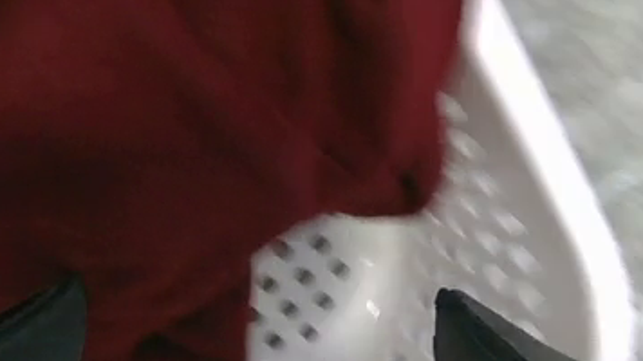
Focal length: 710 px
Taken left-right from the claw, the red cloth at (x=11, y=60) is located 3 cm left.
